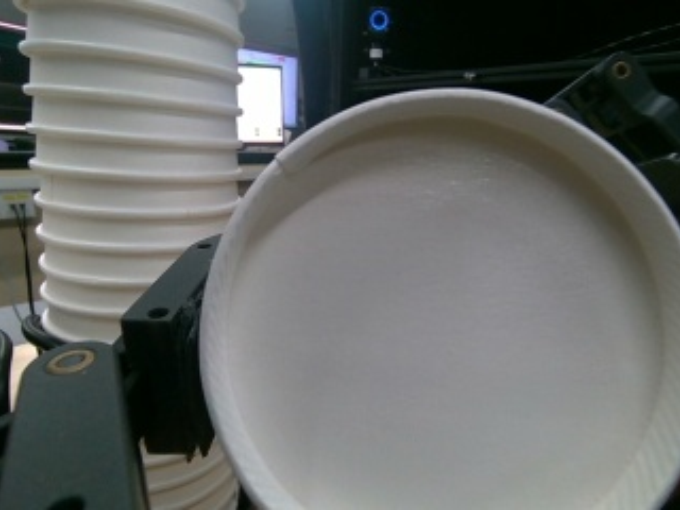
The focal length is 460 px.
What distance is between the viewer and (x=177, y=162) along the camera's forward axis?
0.612ft

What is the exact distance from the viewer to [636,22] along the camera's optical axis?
1.010 metres

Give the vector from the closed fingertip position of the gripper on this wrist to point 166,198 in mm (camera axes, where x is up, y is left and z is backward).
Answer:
(30, 84, -74)

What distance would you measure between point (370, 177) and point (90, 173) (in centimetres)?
14.0

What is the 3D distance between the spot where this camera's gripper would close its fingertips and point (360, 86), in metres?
1.500

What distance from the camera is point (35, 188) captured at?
4.575 ft

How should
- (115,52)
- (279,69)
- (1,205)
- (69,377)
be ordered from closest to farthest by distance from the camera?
(69,377), (115,52), (1,205), (279,69)

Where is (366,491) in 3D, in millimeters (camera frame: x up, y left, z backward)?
(-38, -4, -73)

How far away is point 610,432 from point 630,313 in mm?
20

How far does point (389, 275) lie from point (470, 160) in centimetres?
2.4

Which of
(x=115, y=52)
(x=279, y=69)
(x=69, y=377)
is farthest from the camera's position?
(x=279, y=69)

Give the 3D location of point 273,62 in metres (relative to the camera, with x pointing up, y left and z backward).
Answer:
(0.910, 0.314, -2.197)

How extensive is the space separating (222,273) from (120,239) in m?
0.129

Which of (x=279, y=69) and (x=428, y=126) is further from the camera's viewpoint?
(x=279, y=69)

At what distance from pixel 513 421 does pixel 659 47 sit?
1.215 metres

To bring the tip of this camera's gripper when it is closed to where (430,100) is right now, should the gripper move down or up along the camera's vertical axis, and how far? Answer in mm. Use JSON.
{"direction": "up", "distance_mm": 32}

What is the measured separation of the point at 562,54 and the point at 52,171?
1.262 meters

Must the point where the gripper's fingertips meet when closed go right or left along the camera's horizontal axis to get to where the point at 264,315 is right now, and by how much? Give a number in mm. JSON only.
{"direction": "left", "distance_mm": 27}

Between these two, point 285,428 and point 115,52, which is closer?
point 285,428

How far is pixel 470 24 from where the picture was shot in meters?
1.314

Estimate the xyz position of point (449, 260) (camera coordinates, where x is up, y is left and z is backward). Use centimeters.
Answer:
(-0.1, -1.9, -7.9)

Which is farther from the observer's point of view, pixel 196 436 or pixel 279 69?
pixel 279 69

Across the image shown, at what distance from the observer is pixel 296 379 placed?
0.078 meters

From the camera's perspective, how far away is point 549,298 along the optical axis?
0.077 meters

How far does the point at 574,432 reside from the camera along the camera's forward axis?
0.240 ft

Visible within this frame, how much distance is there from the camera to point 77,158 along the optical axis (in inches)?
7.03

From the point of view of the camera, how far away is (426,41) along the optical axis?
4.673ft
